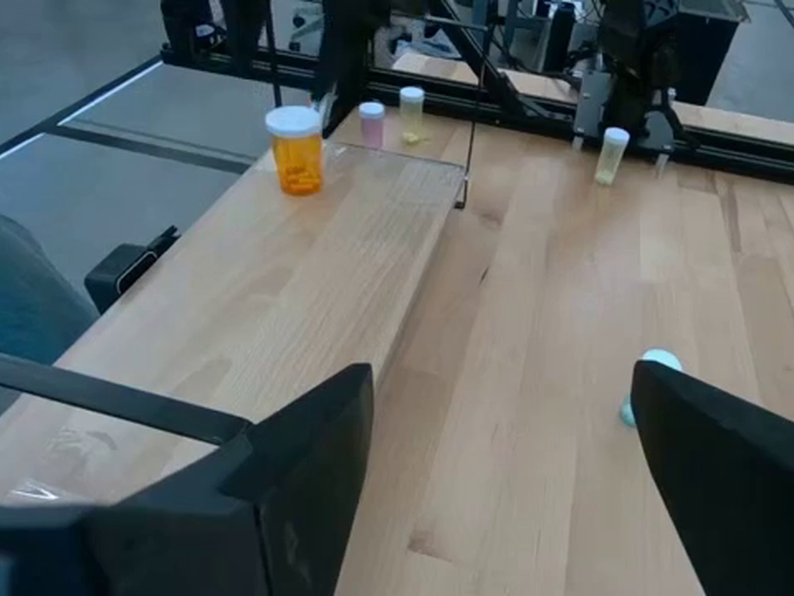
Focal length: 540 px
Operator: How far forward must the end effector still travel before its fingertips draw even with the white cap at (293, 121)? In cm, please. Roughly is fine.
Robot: ~37 centimetres
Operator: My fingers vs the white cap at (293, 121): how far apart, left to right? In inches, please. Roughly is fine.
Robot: 6 inches to the left
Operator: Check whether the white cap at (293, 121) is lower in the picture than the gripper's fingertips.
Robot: no
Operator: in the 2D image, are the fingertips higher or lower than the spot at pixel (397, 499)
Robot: higher
